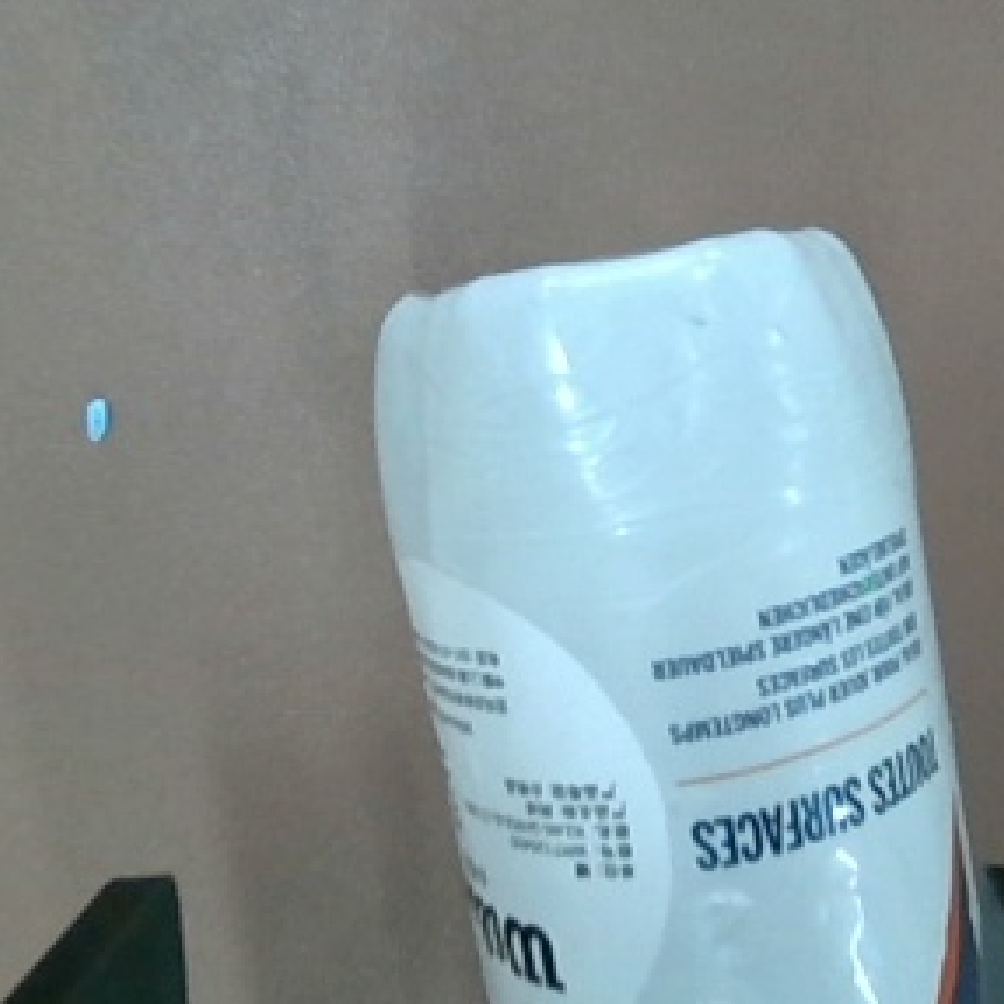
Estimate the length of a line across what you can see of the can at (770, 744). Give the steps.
True size ≈ 6.8 cm
Endpoints: (454, 809), (944, 709)
Apparent size = sqrt((944 - 454)^2 + (809 - 709)^2) = 500 px
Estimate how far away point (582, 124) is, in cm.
22.7
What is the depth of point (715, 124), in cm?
22.9
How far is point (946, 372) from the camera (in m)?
0.236
